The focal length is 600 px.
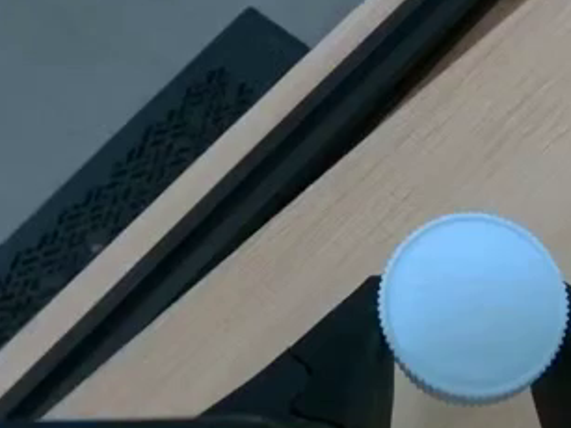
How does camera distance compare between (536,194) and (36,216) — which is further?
(36,216)

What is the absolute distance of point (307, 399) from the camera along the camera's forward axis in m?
0.06

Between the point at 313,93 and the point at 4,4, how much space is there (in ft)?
4.98

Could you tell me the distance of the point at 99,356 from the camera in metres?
0.21

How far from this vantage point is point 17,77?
1.43m

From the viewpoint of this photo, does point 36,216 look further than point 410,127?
Yes

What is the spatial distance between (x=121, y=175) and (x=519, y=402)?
1.627 feet

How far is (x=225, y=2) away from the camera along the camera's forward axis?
1349mm

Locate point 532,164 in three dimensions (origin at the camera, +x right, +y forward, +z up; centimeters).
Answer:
(7.0, 16.2, 1.4)

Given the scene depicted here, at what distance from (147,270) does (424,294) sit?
0.494 ft

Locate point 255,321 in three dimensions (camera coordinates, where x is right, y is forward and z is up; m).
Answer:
(-0.007, 0.169, -0.029)

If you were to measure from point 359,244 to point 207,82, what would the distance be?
460 millimetres

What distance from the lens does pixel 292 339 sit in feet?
0.54

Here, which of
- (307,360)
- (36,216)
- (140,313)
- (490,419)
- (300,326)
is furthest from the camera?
(36,216)

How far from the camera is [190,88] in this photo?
60.1cm

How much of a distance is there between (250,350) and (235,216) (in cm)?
5.6

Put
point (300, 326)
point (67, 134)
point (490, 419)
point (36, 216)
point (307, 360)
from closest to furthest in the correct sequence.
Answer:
point (307, 360) → point (490, 419) → point (300, 326) → point (36, 216) → point (67, 134)

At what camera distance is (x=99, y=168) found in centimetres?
59.7

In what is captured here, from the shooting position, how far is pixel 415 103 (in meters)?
0.18

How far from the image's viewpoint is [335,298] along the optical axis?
0.542 ft

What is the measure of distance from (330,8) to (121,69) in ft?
1.52

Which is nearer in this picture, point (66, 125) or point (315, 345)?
point (315, 345)

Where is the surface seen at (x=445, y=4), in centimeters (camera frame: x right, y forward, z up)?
(6.0, 22.0, 7.9)
